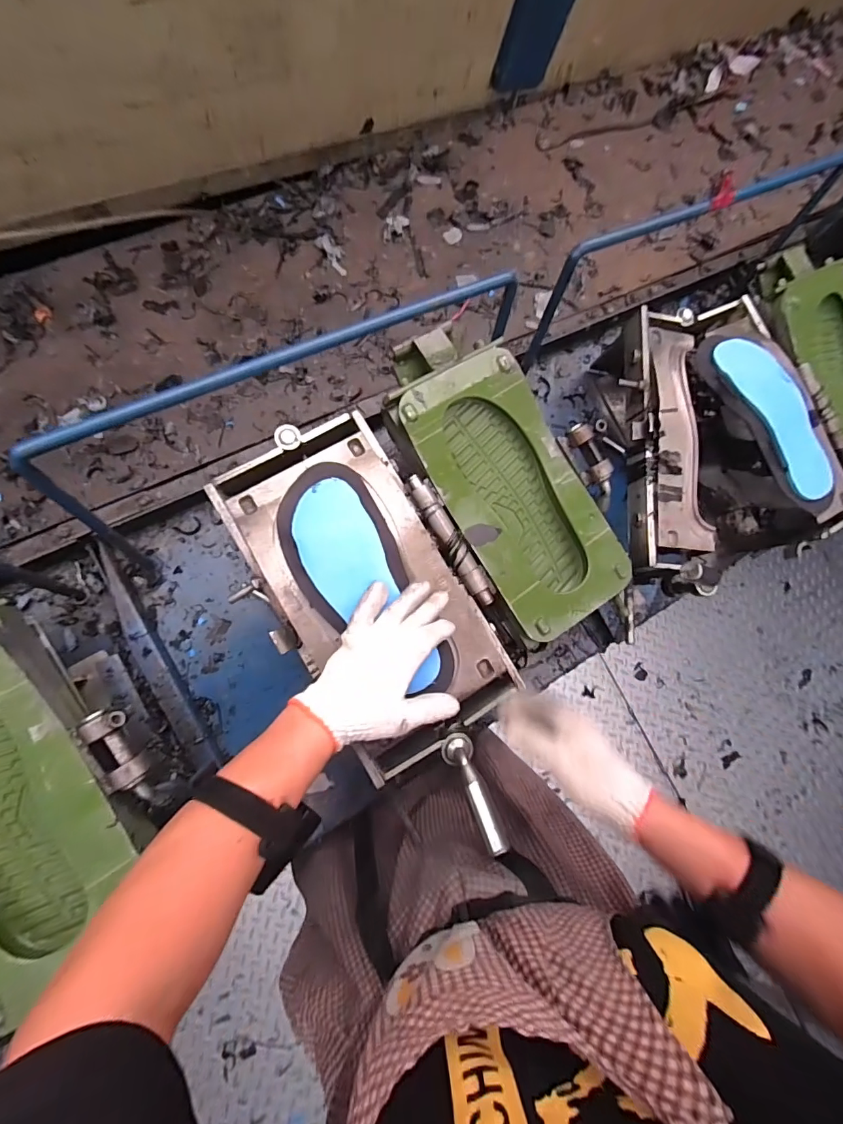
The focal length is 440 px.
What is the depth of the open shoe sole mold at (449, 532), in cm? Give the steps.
Edges: (272, 645), (563, 451)
True size ≈ 40.6 cm
Apparent size = √((563 - 272)² + (645 - 451)²) = 350 px
Distance from the camera = focal length · true size / apparent size = 440 · 40.6 / 350 = 51.0 cm
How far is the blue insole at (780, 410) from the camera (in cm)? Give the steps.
Edges: (733, 338), (831, 496)
True size ≈ 26.1 cm
Apparent size = √((831 - 733)² + (496 - 338)²) = 186 px
Distance from the camera = focal length · true size / apparent size = 440 · 26.1 / 186 = 61.7 cm
